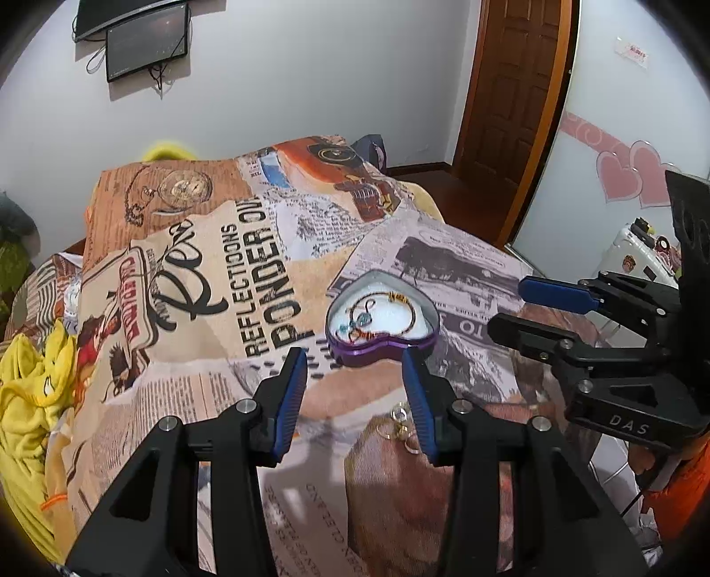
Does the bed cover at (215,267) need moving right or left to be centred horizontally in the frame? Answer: right
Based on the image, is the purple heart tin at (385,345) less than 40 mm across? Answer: no
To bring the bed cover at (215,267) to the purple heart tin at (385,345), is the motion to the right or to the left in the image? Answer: right
